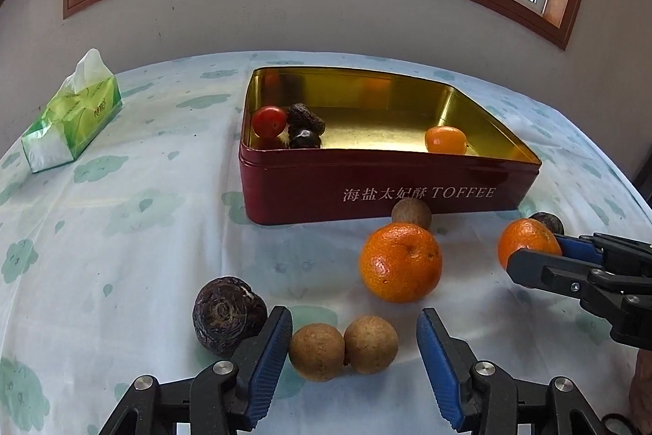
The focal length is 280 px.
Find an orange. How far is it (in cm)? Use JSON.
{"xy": [401, 256], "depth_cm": 12.9}
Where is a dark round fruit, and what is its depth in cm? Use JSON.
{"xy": [230, 314], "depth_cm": 10.7}
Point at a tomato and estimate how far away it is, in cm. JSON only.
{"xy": [269, 119], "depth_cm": 21.2}
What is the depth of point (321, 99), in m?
0.285
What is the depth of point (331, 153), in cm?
14.3
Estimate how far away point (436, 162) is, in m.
0.164
